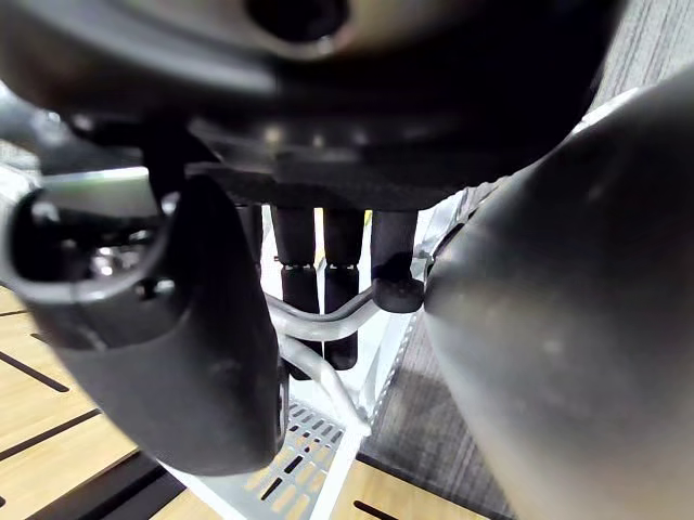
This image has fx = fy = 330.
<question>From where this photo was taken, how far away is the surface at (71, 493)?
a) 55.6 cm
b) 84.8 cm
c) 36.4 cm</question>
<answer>c</answer>
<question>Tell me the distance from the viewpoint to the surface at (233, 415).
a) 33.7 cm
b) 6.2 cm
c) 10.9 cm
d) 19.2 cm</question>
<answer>b</answer>
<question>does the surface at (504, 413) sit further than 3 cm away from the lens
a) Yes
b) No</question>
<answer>a</answer>
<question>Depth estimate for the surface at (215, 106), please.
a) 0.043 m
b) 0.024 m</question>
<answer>a</answer>
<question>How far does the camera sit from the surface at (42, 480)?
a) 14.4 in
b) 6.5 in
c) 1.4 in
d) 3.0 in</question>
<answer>a</answer>
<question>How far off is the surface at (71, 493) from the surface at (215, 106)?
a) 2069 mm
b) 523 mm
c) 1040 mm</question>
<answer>b</answer>
